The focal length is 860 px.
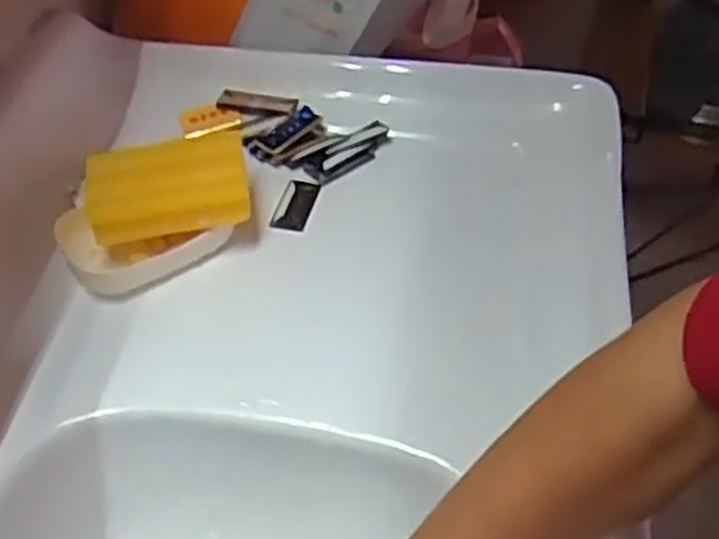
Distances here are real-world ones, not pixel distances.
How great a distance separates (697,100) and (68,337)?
1.151 m

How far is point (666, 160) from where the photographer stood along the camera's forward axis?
1443 mm

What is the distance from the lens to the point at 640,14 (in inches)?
49.62

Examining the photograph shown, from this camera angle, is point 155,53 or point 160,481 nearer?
point 160,481

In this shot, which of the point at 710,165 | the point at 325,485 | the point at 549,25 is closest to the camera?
the point at 325,485

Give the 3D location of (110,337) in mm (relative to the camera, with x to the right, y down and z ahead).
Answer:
(-172, 47, 591)

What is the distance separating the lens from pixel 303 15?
2.576 ft

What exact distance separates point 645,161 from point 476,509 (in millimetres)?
1165

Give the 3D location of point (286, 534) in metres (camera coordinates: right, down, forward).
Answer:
(-0.046, 0.165, 0.535)

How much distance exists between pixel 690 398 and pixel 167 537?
13.21 inches

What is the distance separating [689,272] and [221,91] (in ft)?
3.489

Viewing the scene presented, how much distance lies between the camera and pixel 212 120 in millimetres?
716

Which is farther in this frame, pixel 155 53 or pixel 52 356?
pixel 155 53

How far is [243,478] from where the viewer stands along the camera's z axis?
52.5 cm

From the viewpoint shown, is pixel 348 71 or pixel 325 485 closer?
pixel 325 485

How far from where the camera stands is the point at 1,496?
481 mm

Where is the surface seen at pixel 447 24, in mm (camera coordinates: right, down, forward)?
(86, -240, 846)

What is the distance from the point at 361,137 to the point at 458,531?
362mm

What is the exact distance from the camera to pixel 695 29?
4.257ft

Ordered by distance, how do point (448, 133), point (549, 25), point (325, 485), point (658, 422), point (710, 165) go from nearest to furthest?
point (658, 422), point (325, 485), point (448, 133), point (549, 25), point (710, 165)

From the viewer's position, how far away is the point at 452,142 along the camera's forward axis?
698 millimetres

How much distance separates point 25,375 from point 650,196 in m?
1.195

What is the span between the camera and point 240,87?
2.384 feet
